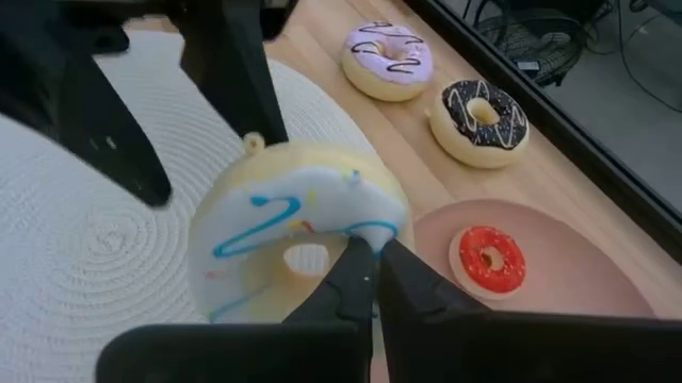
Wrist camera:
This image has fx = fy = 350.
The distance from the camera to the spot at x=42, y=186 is 0.208 metres.
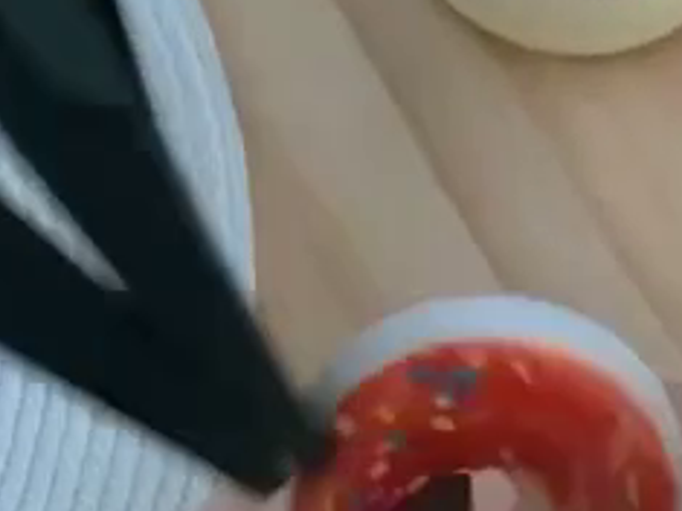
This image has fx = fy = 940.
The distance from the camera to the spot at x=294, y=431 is 0.097 metres.
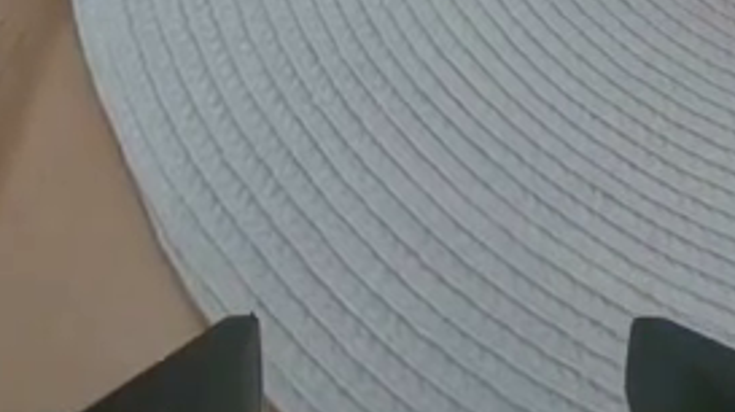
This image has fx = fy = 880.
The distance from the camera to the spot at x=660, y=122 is 0.185 metres.
